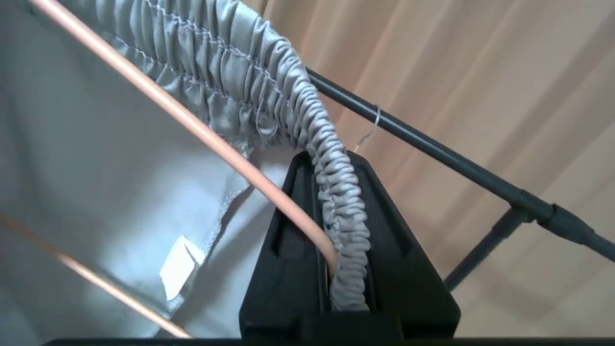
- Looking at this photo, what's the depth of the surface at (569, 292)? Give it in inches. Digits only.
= 29.7
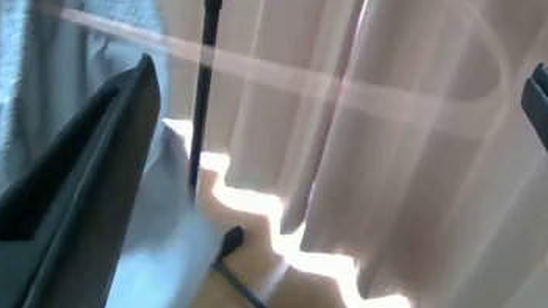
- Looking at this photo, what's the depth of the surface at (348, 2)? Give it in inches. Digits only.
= 33.5
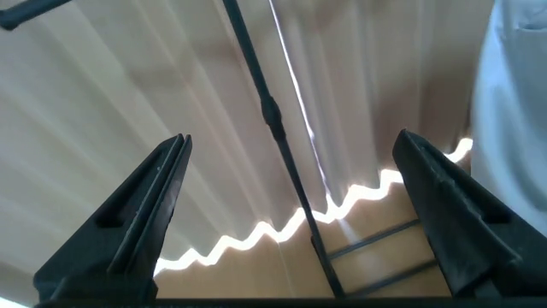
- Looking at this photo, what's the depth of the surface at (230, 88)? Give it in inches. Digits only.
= 31.0
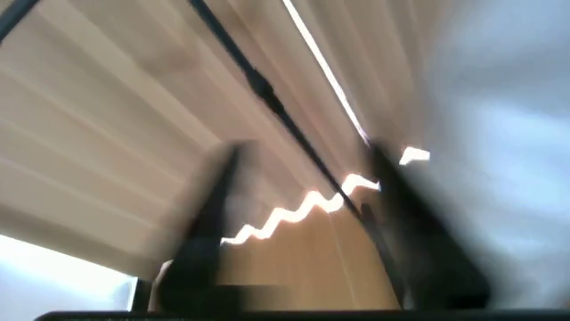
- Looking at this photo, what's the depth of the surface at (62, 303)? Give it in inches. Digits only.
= 47.8
